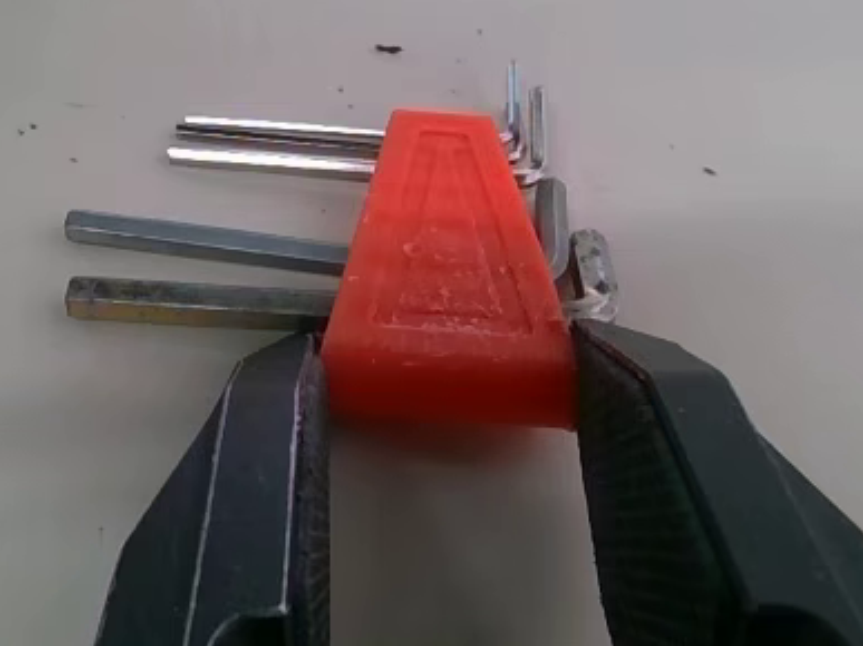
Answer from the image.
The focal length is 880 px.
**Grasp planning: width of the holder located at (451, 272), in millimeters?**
23 millimeters

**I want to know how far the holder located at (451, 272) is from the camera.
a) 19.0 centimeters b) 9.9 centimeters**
b)

